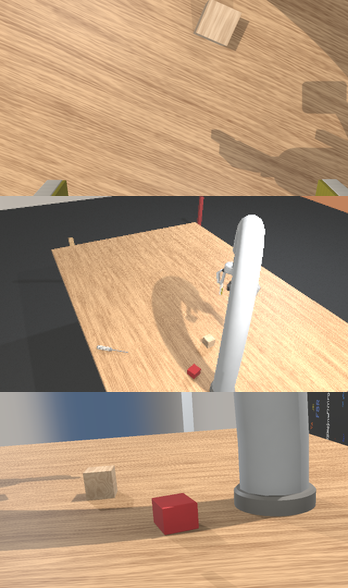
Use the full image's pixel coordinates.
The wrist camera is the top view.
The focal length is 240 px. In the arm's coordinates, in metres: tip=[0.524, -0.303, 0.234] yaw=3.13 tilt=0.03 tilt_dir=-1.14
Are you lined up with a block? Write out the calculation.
Block: pixel (216, 23)
Where the gripper would land: (180, 90)
Offset right in the picture ≈ 0.038 m
Offset up in the picture ≈ 0.082 m
Picture right, in the arm's axes = (cos(yaw), sin(yaw)) = (cos(3.13), sin(3.13)) = (-1.000, 0.012)
Picture up, in the arm's axes = (-sin(yaw), cos(yaw)) = (-0.012, -1.000)
Move = offset right × picture right + offset up × picture up = 0.038 × (-1.000, 0.012) + 0.082 × (-0.012, -1.000) = (-0.039, -0.082) m
Goal = tip + move = (0.524, -0.303) + (-0.039, -0.082) = (0.485, -0.385) m
Distance to move = √((-0.039)² + (-0.082)²) = 0.091 m
Lined up (within 0.02 m)? 0.091 ≥ 0.02, so no
